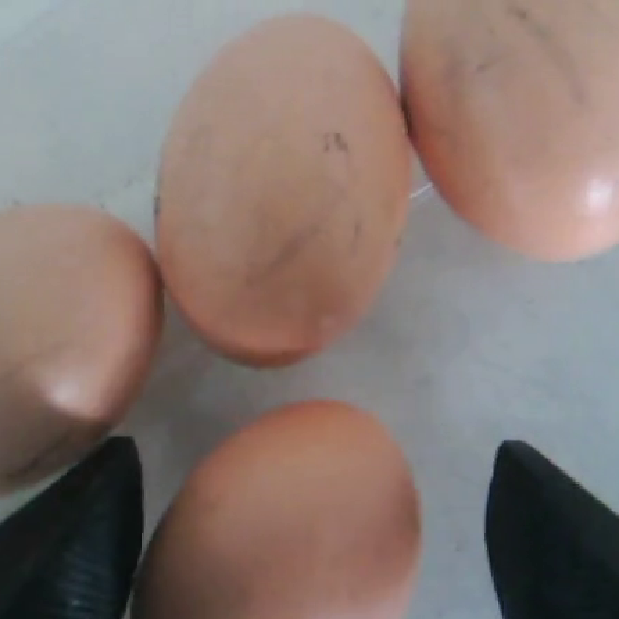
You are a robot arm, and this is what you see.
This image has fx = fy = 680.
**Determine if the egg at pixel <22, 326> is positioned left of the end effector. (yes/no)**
yes

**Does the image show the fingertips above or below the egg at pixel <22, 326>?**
below

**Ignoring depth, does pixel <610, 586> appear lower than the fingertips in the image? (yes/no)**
yes

